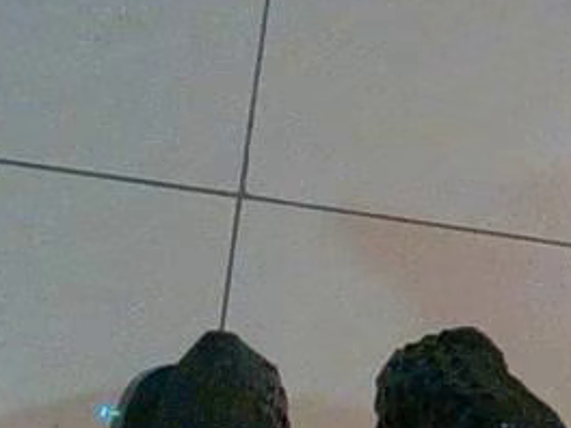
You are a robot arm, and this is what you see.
What's the depth of the spot at [238, 208] in this frame, in inches?
Answer:
roughly 24.8 inches
What's the depth of the spot at [427, 178] in this frame, in inches?
Answer:
roughly 25.4 inches
What's the depth of the spot at [401, 269] in this frame, in inches?
Answer:
roughly 24.9 inches
What's the depth of the spot at [342, 191] in this frame, in inches?
Answer:
roughly 25.1 inches
